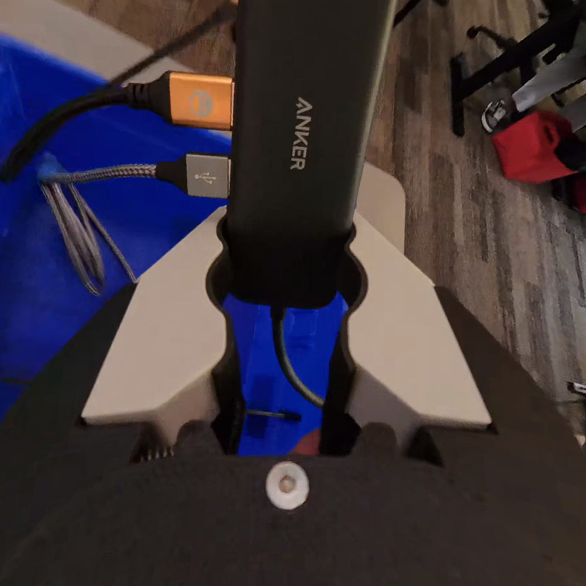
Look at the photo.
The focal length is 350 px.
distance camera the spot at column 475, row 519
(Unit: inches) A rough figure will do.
Roughly 2 inches from the viewpoint.
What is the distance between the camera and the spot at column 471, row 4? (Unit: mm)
Somewhere near 2260 millimeters.
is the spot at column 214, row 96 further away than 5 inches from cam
no
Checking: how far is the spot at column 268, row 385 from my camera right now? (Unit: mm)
About 256 millimeters from the camera.
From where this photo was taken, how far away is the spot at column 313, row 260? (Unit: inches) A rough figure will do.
5 inches or so.
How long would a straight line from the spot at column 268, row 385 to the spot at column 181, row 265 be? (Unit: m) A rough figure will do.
0.17 meters
